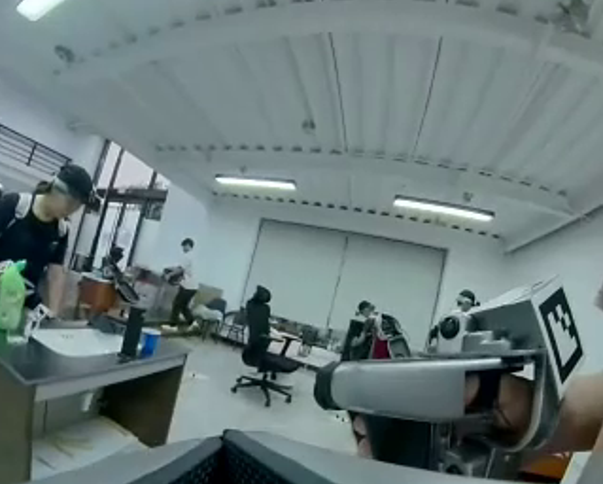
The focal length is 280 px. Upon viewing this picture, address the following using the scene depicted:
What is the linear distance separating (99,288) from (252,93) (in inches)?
108.49

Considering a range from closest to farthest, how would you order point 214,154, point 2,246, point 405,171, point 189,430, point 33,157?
point 2,246
point 189,430
point 405,171
point 214,154
point 33,157

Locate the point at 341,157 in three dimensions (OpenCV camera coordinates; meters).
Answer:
(0.474, -0.977, 3.408)

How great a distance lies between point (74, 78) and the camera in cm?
211.3

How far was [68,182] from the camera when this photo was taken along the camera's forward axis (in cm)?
93.0

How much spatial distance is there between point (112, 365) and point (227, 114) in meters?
2.90

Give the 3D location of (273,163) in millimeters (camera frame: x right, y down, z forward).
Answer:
(-330, -984, 3580)

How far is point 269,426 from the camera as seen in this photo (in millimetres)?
2071

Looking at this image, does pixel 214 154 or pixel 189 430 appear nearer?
pixel 189 430

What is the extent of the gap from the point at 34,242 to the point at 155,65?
209.1cm

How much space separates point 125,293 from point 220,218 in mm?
2661

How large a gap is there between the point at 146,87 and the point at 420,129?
269.5cm

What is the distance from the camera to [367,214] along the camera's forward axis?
17.129 feet

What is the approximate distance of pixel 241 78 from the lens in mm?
2404

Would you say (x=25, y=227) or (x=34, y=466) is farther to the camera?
(x=25, y=227)

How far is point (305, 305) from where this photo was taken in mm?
5089

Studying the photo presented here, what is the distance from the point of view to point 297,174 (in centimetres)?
427.2

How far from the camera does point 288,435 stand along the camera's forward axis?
6.552 ft

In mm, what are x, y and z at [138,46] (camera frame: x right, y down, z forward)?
(-1208, -1671, 1916)

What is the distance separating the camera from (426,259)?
5051 mm

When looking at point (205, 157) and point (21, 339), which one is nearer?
point (21, 339)

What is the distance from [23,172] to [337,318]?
831.6cm

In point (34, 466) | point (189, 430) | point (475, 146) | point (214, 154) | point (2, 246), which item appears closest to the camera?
point (34, 466)
